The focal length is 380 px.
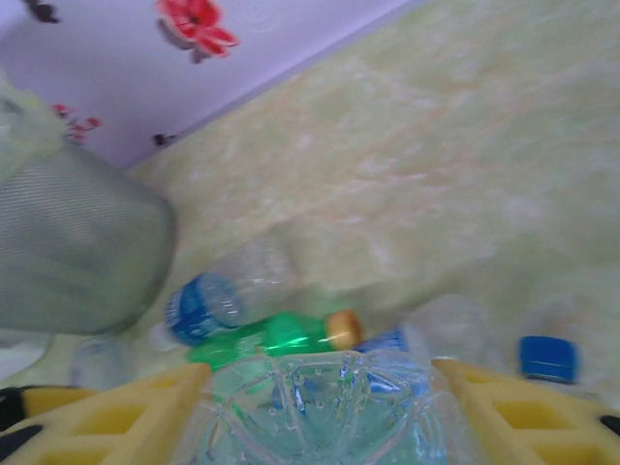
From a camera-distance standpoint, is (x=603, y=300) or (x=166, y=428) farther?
(x=603, y=300)

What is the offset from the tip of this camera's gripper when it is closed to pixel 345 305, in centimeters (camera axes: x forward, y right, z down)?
(24.1, 2.7, 2.8)

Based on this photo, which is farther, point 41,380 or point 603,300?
point 41,380

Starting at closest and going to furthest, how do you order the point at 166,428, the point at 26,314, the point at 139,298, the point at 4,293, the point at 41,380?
the point at 166,428
the point at 4,293
the point at 26,314
the point at 139,298
the point at 41,380

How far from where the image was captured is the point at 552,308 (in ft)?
0.826

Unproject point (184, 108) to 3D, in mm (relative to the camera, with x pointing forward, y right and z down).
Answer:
(585, -200, -194)

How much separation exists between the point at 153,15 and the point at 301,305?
15.50 inches

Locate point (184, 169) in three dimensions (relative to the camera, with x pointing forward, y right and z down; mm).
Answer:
(550, -187, -94)

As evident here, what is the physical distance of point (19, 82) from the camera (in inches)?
20.67

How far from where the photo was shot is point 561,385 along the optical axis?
0.684ft

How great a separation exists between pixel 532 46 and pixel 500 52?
2.6 centimetres

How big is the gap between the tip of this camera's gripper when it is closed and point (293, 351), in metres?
0.201

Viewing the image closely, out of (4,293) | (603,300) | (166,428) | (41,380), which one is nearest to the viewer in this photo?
(166,428)

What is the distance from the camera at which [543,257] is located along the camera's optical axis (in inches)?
10.47

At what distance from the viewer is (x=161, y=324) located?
1.244 feet

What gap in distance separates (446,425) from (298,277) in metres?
0.291

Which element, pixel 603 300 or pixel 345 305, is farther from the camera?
pixel 345 305

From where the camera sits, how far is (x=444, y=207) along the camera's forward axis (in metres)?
0.319

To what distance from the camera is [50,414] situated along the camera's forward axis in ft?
0.224

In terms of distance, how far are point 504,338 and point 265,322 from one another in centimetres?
17.6

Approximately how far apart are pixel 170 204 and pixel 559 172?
460 mm

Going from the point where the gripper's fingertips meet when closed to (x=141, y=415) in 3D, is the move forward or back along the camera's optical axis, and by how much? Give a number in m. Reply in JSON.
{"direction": "back", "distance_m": 0.025}

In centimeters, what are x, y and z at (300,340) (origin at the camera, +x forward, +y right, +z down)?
(28.9, -0.9, 8.2)

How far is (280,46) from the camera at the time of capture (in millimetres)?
502

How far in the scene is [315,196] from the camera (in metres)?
0.399

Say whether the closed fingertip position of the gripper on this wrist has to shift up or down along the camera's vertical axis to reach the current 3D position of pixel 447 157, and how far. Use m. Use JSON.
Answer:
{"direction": "up", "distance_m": 0.104}

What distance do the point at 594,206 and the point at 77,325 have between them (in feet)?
1.735
